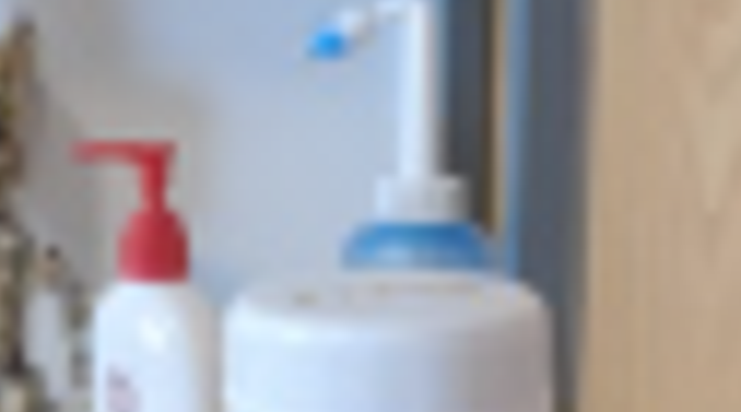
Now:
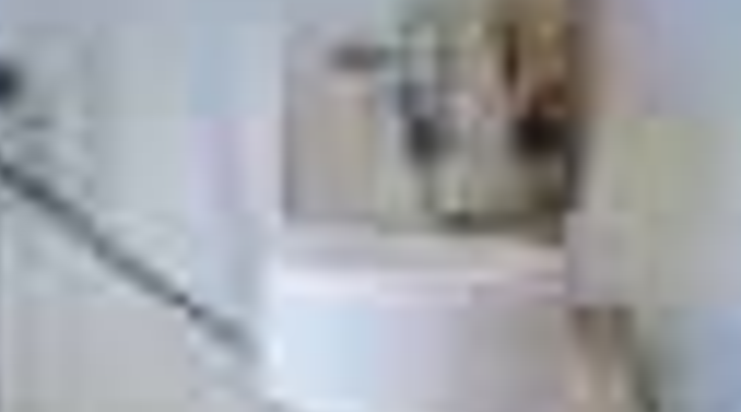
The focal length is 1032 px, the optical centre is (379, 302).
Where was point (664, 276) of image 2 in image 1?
hidden
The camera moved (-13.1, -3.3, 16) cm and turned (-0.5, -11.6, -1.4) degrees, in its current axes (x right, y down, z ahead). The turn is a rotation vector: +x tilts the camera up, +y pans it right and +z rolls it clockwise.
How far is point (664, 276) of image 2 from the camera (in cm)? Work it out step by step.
In image 1: hidden, so can't triangulate
Depth by eye ≈ 46.3 cm
